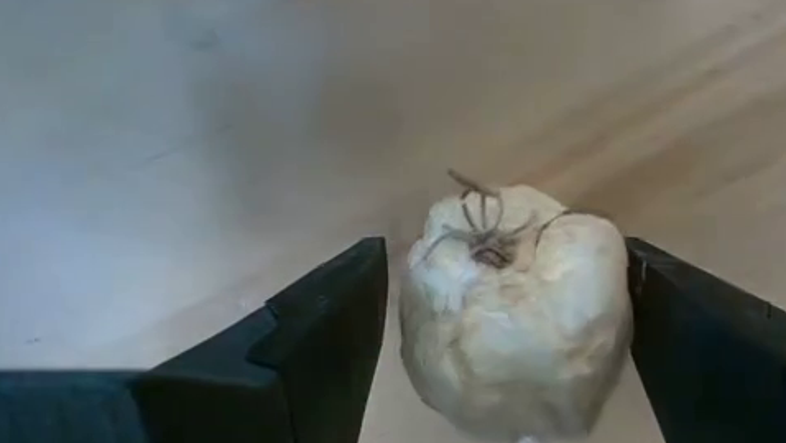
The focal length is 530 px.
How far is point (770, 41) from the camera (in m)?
0.102
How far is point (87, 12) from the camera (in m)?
0.099
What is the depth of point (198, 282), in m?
0.117
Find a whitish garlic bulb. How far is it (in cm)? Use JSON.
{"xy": [508, 302], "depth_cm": 9.0}
